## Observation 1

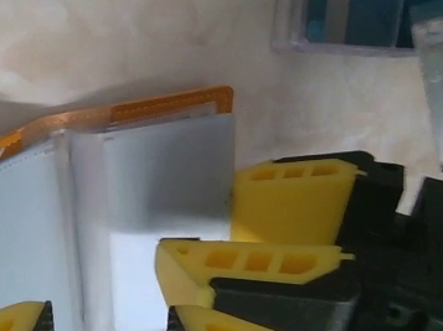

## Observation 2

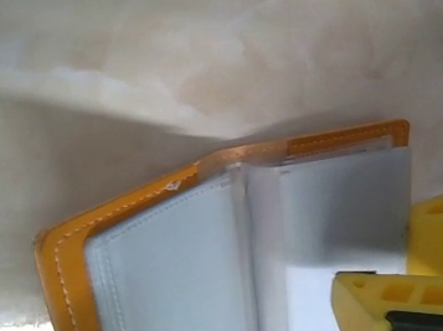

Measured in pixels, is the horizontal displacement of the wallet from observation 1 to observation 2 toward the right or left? right
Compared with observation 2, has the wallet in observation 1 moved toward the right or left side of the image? left
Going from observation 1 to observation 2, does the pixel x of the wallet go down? no
